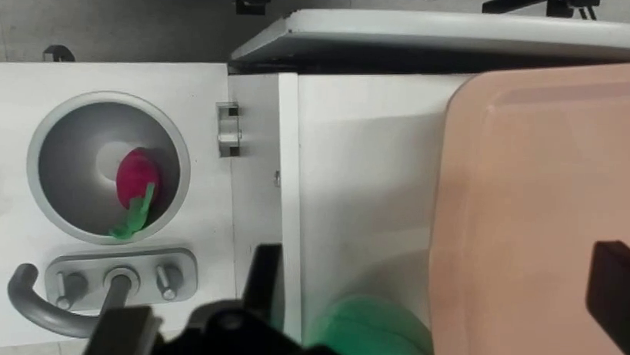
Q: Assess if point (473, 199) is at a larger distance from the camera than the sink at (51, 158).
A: no
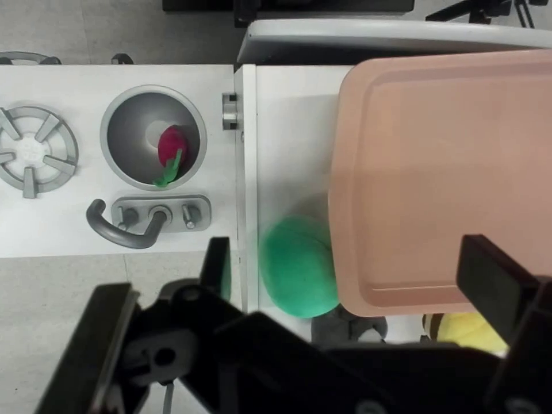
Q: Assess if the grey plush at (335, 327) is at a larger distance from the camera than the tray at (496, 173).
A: yes
